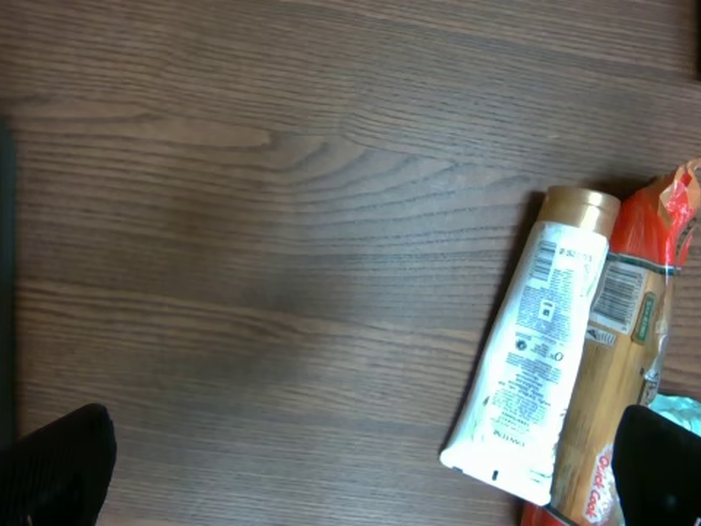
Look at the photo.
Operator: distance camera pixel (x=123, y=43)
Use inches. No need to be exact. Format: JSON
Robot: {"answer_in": 12}
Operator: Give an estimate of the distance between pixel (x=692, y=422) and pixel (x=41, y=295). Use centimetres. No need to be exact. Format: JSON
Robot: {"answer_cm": 48}
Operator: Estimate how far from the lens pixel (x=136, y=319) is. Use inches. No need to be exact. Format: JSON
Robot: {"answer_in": 13}
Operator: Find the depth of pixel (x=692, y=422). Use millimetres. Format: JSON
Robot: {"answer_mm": 349}
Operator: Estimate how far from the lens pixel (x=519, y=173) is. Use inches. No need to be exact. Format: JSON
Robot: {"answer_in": 13}
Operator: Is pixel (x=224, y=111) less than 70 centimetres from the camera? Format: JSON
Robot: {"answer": true}
